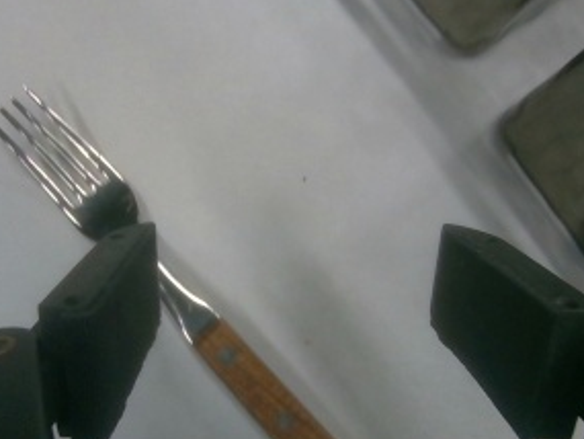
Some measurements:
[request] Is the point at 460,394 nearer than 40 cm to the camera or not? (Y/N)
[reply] Y
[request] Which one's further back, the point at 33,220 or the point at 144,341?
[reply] the point at 33,220
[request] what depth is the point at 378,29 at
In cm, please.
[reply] 18.2 cm
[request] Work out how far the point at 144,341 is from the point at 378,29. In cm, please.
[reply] 15.3 cm
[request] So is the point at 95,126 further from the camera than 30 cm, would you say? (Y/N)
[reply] N
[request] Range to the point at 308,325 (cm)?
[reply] 16.1 cm
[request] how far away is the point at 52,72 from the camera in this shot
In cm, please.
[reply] 16.9 cm
